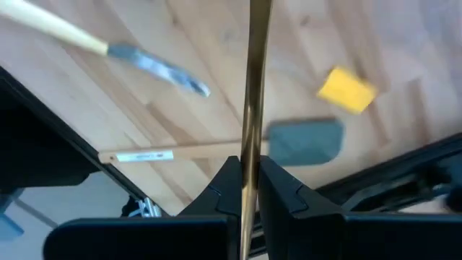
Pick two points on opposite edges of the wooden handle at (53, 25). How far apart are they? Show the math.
Real size ≈ 1.7 cm
Edges: (50, 34), (57, 17)
Size in the image = √((57 - 50)² + (34 - 17)²) = 18 px
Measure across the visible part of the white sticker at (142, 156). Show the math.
Real size ≈ 7.3 cm
Edges: (117, 157), (172, 155)
Size in the image = √((172 - 117)² + (157 - 155)²) = 55 px
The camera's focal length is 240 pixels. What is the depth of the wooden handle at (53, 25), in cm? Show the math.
Depth = focal length · real size / size in the image = 240 · 1.7 / 18 = 22.7 cm
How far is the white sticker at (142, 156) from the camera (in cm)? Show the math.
Depth = focal length · real size / size in the image = 240 · 7.3 / 55 = 31.9 cm
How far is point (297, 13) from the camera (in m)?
0.210
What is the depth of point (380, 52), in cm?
22.6
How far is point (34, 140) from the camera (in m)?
0.394
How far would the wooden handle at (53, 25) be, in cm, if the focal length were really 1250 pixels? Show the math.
Depth = focal length · real size / size in the image = 1250 · 1.7 / 18 = 118.1 cm
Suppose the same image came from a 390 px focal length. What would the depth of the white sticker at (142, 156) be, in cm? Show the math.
Depth = focal length · real size / size in the image = 390 · 7.3 / 55 = 51.8 cm
